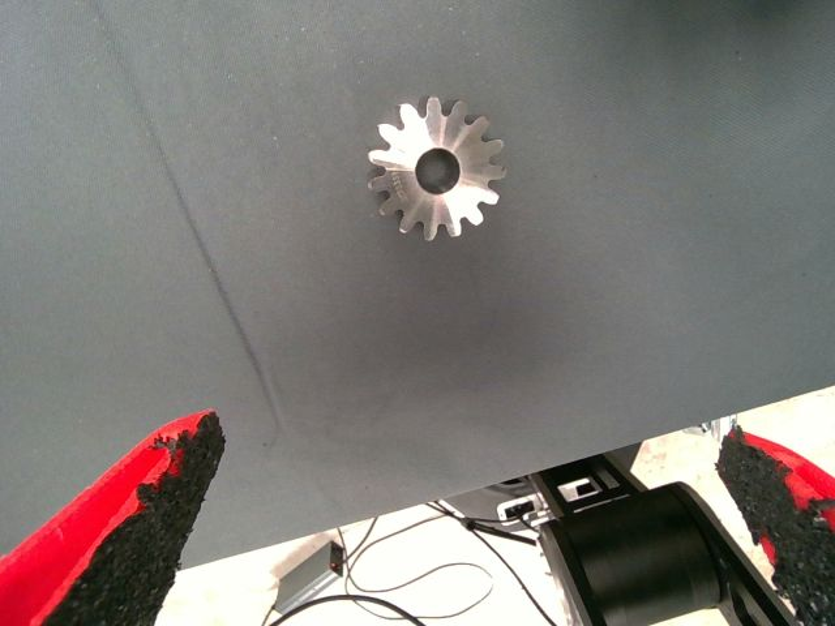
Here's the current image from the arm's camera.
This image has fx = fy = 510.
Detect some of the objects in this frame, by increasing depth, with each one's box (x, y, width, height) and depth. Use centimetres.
- silver metal gear: [369, 97, 137, 143], 19.2 cm
- black cylindrical machine: [561, 488, 159, 138], 52.7 cm

